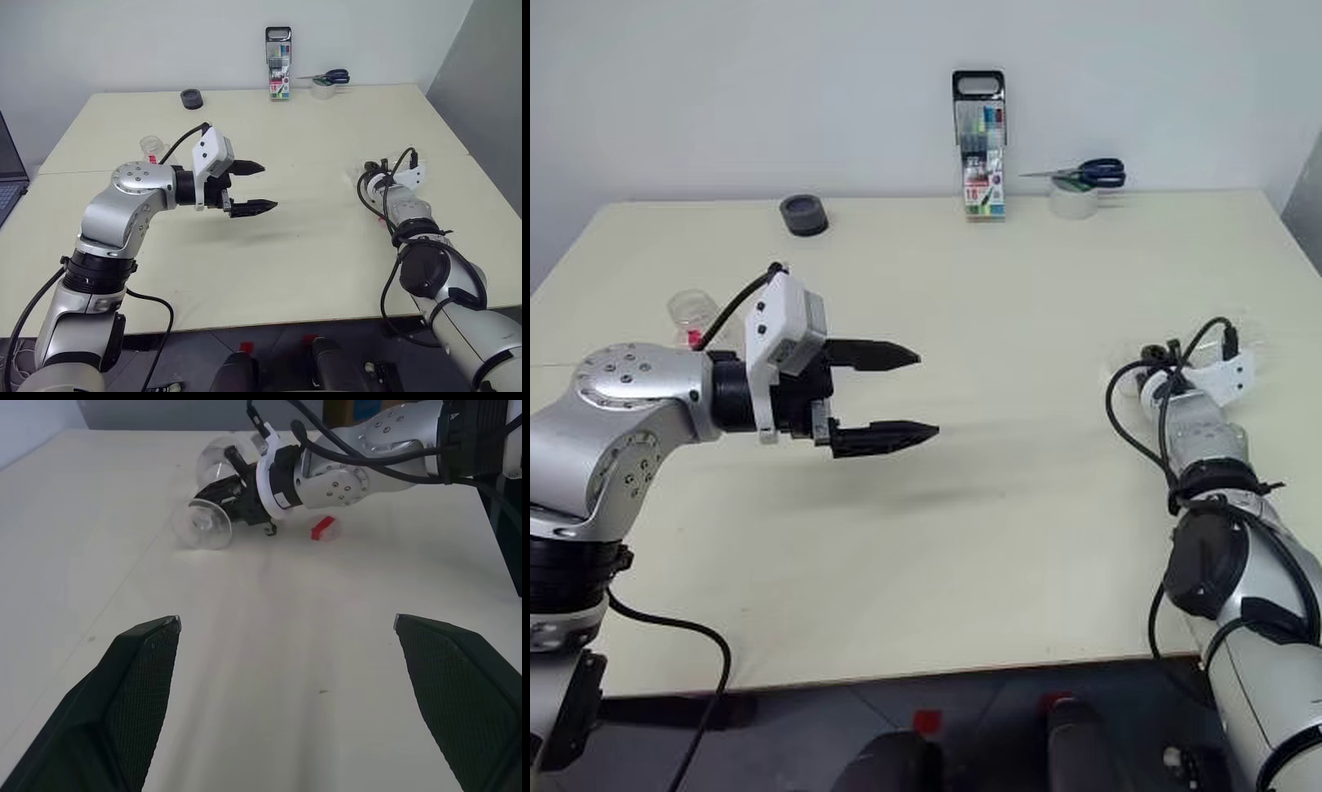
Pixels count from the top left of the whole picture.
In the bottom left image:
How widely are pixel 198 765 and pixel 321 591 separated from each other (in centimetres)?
18.4

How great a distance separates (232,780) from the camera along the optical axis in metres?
0.207

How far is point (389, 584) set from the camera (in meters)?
0.314

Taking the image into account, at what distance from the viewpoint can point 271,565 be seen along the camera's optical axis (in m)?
0.343

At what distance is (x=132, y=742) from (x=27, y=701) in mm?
256

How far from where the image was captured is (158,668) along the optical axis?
0.270 feet

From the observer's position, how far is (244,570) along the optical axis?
13.47 inches

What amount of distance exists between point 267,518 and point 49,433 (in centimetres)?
60.6

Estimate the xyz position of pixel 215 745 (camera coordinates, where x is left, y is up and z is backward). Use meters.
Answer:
(0.032, -0.102, -0.223)

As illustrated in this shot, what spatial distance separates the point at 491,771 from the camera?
6.2cm

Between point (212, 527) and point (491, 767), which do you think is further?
point (212, 527)

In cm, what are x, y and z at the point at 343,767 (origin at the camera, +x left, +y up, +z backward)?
(-5.3, -11.1, -20.8)

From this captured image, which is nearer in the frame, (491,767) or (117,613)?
(491,767)

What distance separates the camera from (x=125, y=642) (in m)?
0.076

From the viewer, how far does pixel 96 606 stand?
323 millimetres

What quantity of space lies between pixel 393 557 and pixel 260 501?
15.1cm

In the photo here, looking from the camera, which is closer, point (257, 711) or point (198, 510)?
point (257, 711)
